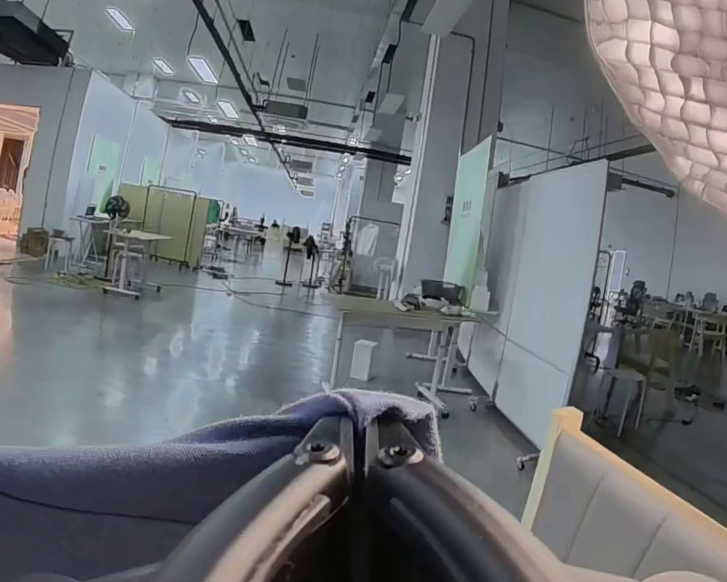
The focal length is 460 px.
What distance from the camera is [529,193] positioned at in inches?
129.12

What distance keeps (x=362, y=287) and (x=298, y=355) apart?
292.9cm

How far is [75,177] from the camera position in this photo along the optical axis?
5.821 meters

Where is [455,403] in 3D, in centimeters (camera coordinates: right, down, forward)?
(68.4, 85.6, 337.4)

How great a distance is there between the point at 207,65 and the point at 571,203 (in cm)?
625.2

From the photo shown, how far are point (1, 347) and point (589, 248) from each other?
12.826ft

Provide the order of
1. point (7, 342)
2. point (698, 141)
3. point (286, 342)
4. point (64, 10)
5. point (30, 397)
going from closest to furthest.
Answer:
point (698, 141), point (30, 397), point (7, 342), point (286, 342), point (64, 10)

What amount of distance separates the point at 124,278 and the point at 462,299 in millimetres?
3760

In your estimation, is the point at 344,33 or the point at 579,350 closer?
the point at 579,350

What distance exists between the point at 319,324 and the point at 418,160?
2.434 meters

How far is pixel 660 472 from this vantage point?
268.5 centimetres

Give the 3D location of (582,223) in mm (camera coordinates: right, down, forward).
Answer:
(1265, -364, 2441)

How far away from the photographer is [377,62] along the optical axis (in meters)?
6.589

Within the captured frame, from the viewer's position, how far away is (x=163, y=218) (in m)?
6.333

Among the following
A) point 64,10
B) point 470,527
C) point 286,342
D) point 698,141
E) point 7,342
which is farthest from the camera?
point 64,10

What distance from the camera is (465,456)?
8.417 ft

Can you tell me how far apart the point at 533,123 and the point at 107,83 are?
271.28 inches

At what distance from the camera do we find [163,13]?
5.709 m

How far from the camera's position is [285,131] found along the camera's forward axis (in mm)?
7146

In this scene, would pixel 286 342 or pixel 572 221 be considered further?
pixel 286 342

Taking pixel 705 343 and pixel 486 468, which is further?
pixel 705 343

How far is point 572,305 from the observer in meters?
2.464

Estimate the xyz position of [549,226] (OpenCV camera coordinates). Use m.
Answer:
(1.235, -0.406, 2.872)
